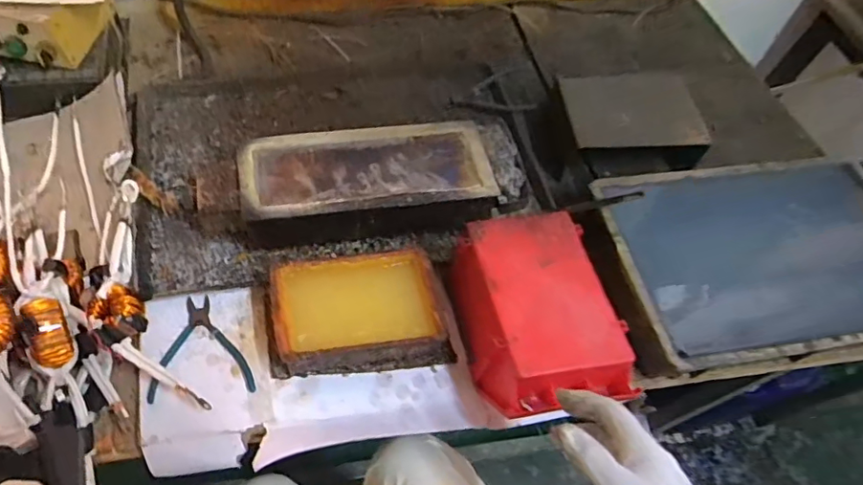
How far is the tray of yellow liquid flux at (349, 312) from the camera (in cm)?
67.7
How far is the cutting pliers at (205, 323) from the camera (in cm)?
67.6
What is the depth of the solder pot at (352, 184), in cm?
75.8
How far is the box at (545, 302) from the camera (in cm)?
65.4
